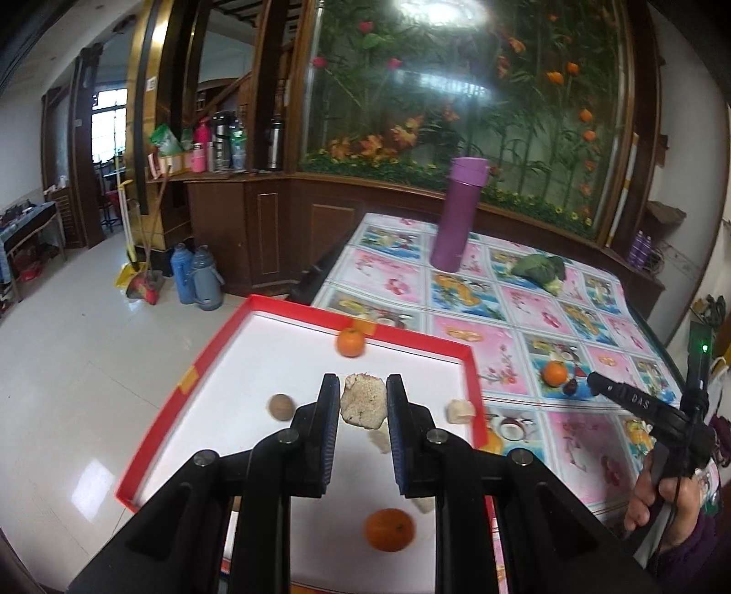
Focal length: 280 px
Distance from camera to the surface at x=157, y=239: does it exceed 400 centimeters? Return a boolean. false
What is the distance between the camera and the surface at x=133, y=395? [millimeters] 954 millimeters
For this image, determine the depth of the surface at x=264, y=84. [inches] 43.7 inches
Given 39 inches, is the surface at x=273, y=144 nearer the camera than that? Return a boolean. false
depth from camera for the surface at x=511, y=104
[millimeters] 987 millimeters
